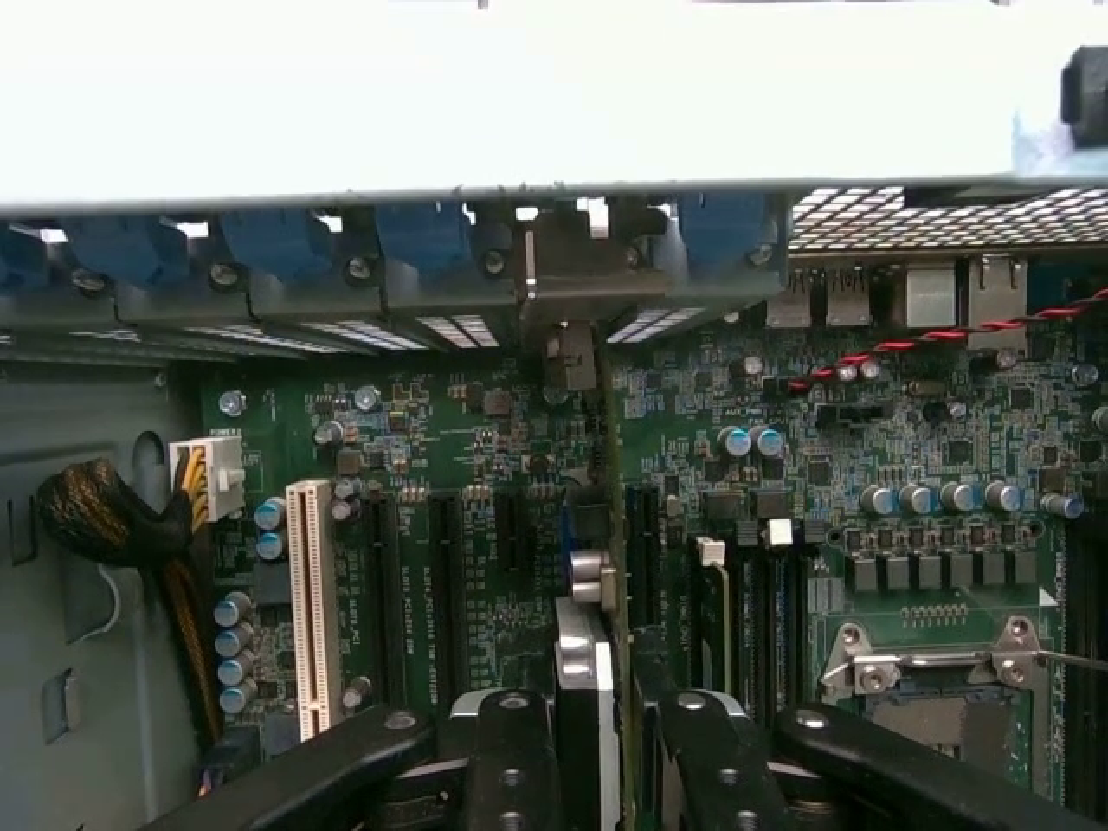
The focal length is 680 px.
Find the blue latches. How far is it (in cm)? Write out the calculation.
Position in the image: (426, 238)
Opposite edges: (380, 239), (470, 236)
Size in the image = √((470 - 380)² + (239 - 236)²) = 90 px
Physical size ≈ 1.2 cm
Depth = focal length × physical size / size in the image = 680 × 1.2 / 90 = 9.1 cm
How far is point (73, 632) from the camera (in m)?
0.161
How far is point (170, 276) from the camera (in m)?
0.099
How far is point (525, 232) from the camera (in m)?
0.104
